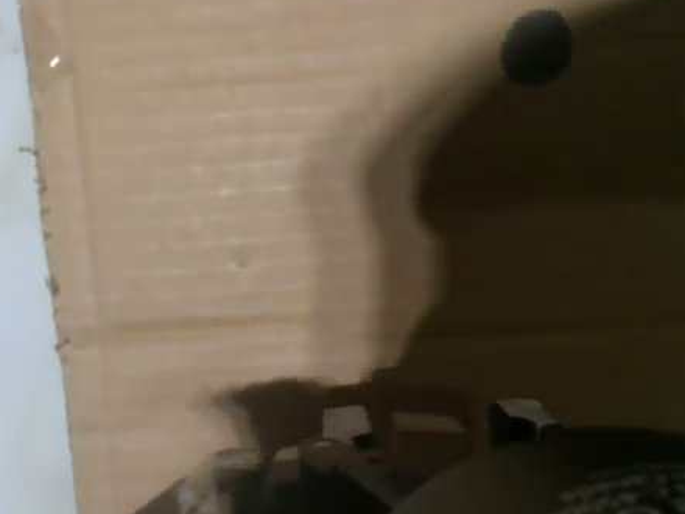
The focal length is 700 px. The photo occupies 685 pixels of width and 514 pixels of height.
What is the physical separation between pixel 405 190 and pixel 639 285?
67 mm

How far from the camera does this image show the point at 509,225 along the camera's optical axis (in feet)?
0.61

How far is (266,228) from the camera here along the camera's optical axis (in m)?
0.18

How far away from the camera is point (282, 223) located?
0.607 ft

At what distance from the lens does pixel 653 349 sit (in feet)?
0.63

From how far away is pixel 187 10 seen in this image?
17.6 cm

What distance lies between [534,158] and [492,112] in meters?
0.02

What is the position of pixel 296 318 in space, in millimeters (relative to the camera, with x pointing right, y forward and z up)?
(-12, 189, -17)

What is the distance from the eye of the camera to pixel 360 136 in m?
0.18

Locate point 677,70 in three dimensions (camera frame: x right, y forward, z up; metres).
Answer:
(0.084, 0.184, 0.047)

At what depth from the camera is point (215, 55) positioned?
178mm

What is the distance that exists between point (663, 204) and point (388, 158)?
0.238ft

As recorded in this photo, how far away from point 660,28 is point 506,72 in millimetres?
39

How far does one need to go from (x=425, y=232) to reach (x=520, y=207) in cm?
2.5

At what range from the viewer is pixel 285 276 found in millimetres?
187

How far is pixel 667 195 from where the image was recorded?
188mm

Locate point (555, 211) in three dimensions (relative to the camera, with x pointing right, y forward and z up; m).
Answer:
(0.055, 0.187, 0.012)

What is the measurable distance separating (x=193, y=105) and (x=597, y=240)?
110 mm
